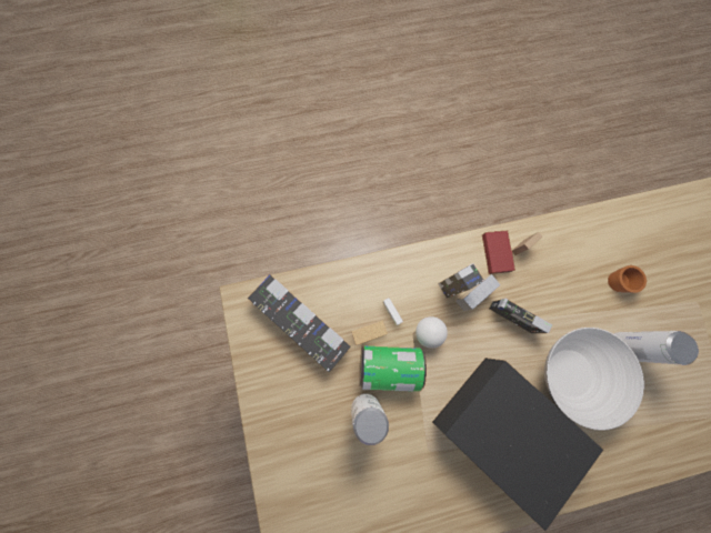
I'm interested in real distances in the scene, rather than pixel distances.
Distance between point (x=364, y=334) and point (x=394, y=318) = 64 millimetres
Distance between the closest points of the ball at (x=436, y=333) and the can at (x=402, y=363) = 9 millimetres
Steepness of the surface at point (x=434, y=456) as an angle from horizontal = 1 degree
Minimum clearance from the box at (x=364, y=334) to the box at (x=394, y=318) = 18 millimetres
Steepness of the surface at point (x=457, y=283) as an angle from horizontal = 90 degrees
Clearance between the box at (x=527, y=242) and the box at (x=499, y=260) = 8 millimetres
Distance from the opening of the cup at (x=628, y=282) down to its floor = 32 millimetres
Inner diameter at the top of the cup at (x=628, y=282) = 43 millimetres
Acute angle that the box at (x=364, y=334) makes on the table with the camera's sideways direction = 19 degrees
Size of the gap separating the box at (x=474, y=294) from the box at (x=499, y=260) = 16 millimetres
